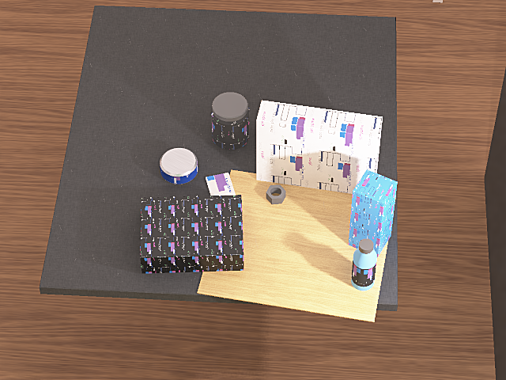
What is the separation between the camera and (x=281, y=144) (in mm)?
2970

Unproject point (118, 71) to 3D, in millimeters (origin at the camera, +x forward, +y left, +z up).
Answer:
(3301, 324, 285)

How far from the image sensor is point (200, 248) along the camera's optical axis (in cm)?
288.8

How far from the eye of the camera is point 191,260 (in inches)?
113.71

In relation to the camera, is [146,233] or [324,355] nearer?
[146,233]

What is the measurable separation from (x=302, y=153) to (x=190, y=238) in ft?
1.023

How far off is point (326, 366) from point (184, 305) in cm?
41.4

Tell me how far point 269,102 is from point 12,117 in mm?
1324

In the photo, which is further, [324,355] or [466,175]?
[466,175]

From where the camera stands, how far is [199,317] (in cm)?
359.5

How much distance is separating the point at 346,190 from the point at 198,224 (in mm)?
355

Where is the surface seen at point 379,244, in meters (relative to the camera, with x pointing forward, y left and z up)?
(2.905, -0.268, -0.115)

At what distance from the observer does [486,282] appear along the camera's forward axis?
3662 millimetres

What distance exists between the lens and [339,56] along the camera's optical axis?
332.9 centimetres

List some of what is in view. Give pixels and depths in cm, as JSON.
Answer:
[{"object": "box", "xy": [372, 210], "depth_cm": 283.3}, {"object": "can", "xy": [179, 165], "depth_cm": 306.6}]

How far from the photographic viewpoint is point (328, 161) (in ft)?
9.791

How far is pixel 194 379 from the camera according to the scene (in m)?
3.476

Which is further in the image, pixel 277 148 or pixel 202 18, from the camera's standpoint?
pixel 202 18
